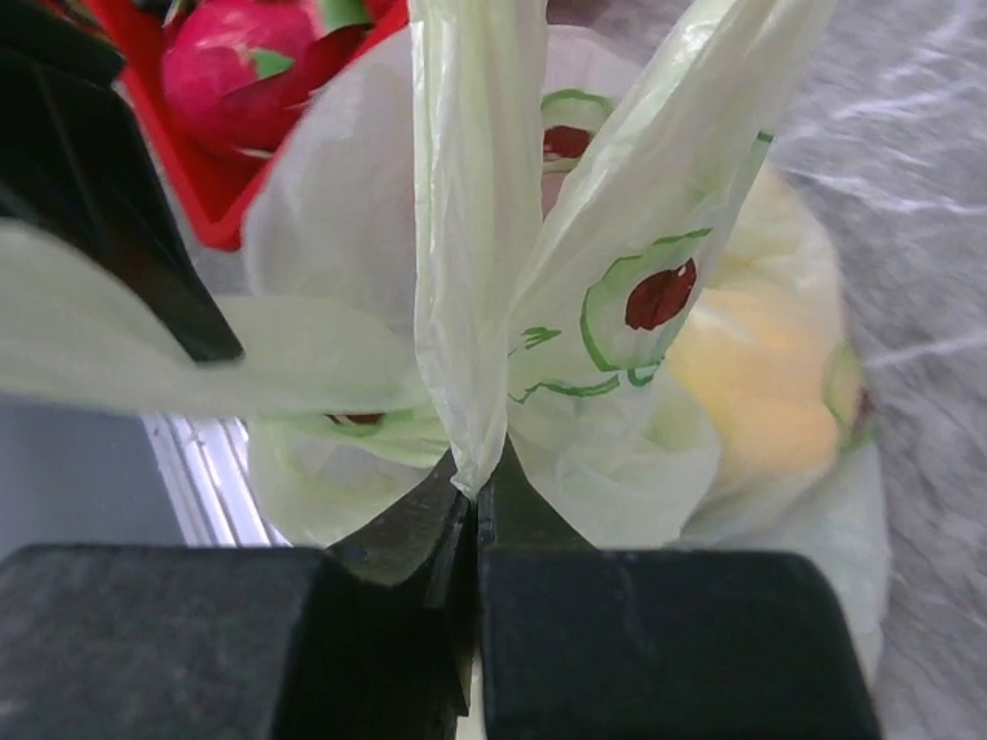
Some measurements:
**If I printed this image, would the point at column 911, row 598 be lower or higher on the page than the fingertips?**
lower

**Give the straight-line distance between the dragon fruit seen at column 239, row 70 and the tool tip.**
roughly 27.0 cm

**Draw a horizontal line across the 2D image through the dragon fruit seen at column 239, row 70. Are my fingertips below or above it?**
below

